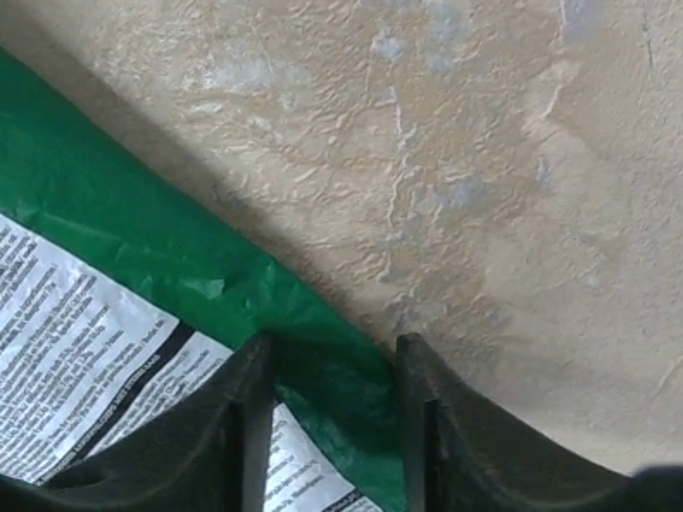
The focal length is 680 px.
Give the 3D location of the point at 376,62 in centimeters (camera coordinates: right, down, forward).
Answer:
(0.7, -3.8, 13.5)

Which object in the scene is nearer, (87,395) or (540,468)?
(540,468)

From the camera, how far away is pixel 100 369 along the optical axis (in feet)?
0.460

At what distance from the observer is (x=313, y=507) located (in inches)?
6.04

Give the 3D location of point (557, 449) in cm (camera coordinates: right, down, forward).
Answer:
(2.7, 2.4, 8.4)

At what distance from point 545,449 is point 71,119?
104 millimetres

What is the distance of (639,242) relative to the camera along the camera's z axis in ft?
0.454

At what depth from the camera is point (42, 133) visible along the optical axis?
0.411 feet

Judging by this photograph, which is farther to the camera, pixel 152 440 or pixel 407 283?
pixel 407 283

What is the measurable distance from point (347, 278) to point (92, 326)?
2.12 inches

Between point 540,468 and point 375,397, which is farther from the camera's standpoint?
point 375,397

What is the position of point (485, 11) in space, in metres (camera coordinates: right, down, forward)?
(0.027, -0.046, 0.129)

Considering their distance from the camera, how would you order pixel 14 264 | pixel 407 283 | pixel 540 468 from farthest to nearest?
pixel 407 283
pixel 14 264
pixel 540 468

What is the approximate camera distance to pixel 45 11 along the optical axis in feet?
0.461

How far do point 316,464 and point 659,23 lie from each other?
113mm

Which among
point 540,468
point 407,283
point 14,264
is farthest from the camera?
point 407,283

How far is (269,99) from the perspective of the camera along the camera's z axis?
140 millimetres

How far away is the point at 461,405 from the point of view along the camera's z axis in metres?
0.100

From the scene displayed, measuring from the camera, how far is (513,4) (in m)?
0.128

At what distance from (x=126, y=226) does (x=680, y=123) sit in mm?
108

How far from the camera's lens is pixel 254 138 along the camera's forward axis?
0.143 meters

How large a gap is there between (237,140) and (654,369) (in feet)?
0.336

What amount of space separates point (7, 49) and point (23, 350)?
64 mm
